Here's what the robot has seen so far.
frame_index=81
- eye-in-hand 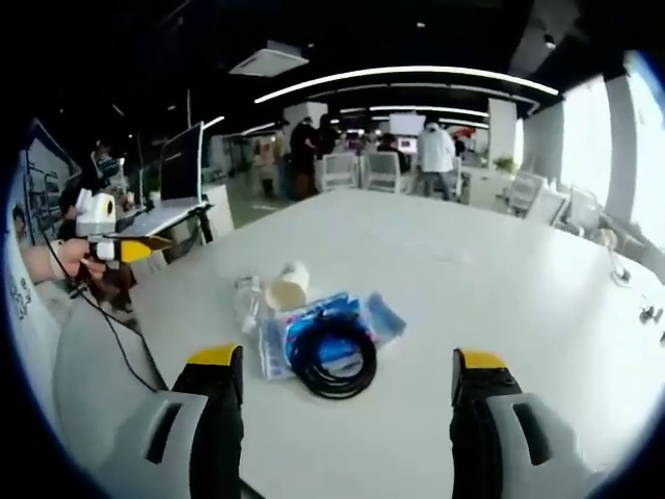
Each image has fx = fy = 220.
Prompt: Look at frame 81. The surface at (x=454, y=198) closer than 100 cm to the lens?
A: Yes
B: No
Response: B: No

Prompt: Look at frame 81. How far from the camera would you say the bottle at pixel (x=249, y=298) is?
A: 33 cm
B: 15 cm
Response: A: 33 cm

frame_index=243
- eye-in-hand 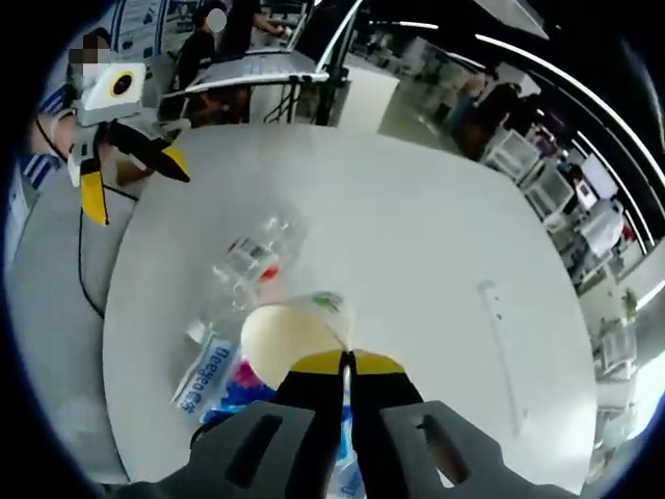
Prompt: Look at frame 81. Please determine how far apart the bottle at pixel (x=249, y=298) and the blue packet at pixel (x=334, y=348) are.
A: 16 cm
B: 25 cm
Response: A: 16 cm

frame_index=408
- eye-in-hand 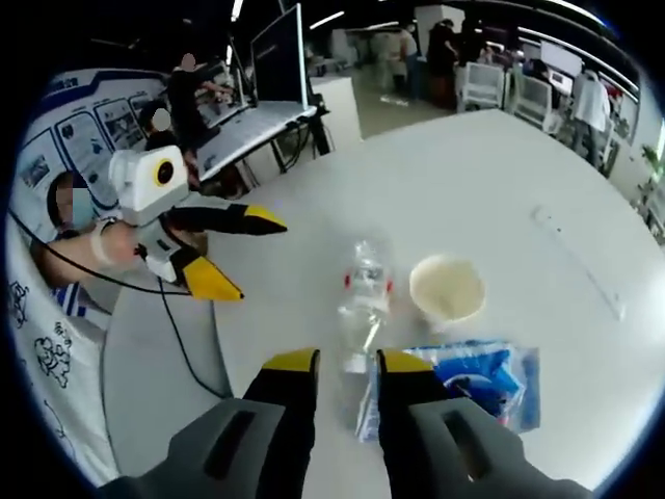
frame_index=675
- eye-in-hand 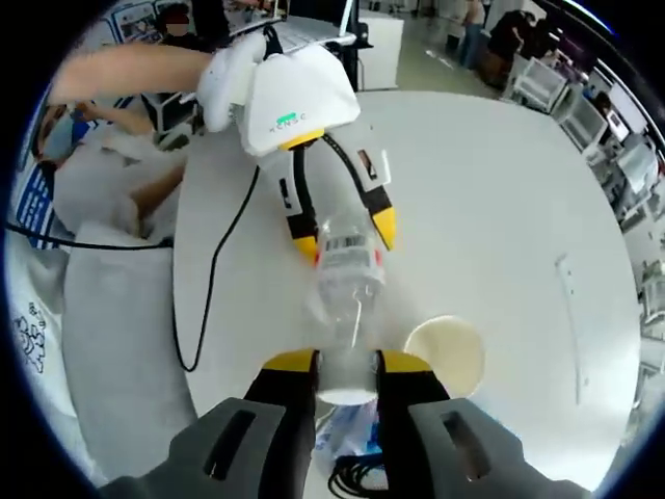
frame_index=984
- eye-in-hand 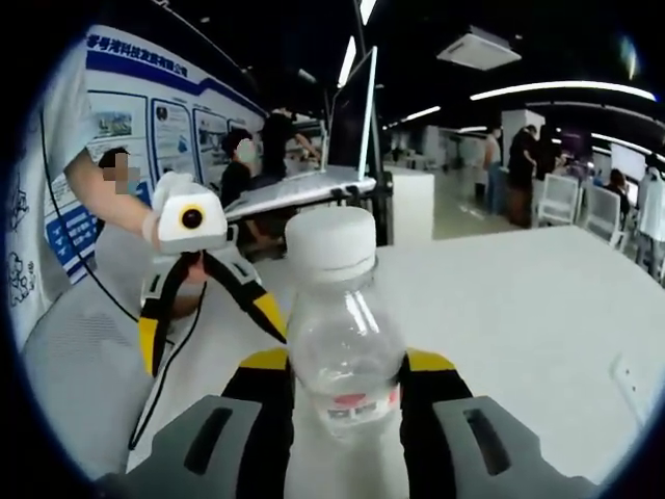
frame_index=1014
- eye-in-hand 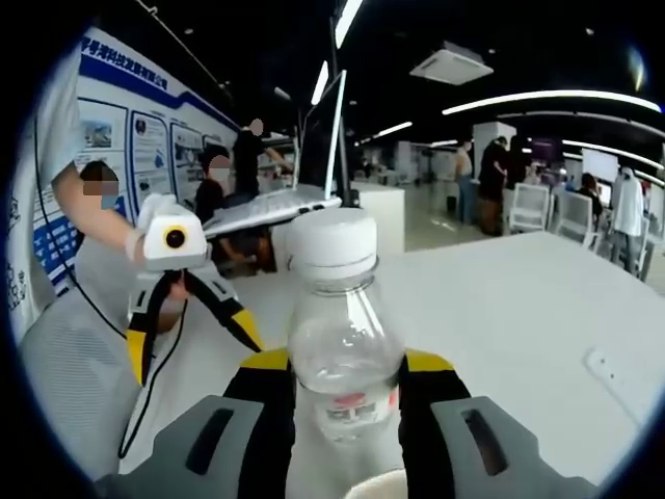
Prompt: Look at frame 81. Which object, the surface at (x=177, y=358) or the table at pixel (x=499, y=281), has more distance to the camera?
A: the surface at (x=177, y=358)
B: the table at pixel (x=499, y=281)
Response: B: the table at pixel (x=499, y=281)

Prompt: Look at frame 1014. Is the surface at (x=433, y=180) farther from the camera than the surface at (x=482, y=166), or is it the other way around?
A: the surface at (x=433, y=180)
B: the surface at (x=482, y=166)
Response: A: the surface at (x=433, y=180)

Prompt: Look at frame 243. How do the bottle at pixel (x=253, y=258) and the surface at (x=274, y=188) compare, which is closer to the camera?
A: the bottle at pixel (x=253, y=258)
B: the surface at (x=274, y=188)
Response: A: the bottle at pixel (x=253, y=258)

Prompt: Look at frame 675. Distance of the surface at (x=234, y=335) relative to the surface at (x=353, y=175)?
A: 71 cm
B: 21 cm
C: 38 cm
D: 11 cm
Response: B: 21 cm

